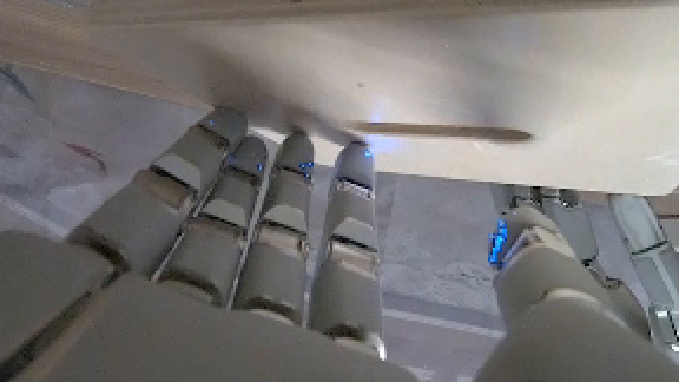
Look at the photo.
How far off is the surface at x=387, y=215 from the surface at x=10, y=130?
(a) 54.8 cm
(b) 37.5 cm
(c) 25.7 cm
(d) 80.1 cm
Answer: a
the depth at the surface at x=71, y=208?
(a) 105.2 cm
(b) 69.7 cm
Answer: b
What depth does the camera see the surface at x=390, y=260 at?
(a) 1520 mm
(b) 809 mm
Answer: b
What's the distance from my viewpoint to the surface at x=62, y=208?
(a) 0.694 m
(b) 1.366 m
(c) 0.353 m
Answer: a
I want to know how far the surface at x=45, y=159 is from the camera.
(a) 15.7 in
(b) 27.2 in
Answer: b
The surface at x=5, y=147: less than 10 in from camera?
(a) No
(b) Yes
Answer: a
